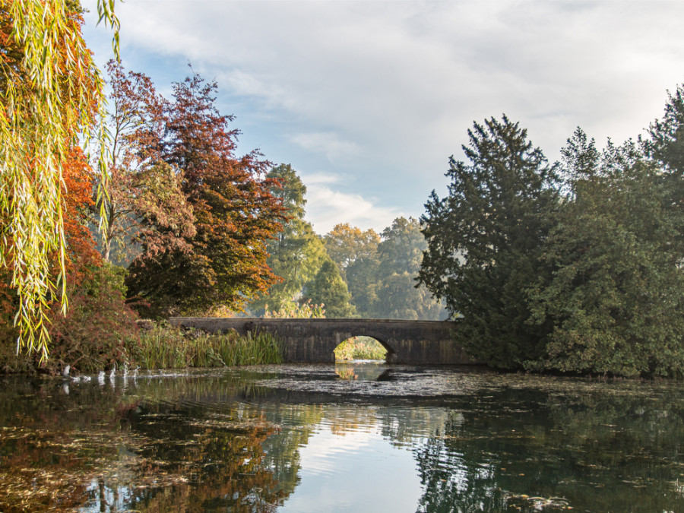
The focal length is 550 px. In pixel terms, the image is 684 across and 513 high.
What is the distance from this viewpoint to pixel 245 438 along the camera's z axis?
21.4 ft

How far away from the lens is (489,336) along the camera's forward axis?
63.4ft

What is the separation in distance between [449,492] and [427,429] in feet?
9.08

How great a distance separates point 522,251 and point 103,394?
14837 mm

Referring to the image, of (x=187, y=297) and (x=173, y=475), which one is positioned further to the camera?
(x=187, y=297)

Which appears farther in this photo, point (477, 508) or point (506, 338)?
point (506, 338)

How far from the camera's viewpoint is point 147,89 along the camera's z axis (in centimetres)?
1820

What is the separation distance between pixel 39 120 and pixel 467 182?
18.3m

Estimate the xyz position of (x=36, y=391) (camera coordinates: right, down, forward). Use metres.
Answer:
(-5.85, 2.59, 10.53)

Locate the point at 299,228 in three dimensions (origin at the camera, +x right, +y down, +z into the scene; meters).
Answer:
(-3.43, -2.29, 44.84)

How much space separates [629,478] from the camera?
5.12m

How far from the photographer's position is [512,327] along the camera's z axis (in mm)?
18953

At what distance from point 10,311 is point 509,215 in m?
16.1

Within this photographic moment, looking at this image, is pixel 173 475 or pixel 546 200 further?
pixel 546 200

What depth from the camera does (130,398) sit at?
31.7 feet

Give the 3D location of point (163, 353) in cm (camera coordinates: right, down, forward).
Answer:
(-524, 286, 1619)

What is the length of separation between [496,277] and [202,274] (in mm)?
10542

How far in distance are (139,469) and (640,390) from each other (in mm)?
12830

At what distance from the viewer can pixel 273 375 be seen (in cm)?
1555

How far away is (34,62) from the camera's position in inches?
198

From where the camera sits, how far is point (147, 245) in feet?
57.4

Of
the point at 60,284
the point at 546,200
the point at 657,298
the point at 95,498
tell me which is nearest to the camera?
the point at 95,498

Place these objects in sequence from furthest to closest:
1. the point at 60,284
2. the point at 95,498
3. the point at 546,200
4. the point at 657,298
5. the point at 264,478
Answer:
the point at 546,200
the point at 657,298
the point at 60,284
the point at 264,478
the point at 95,498
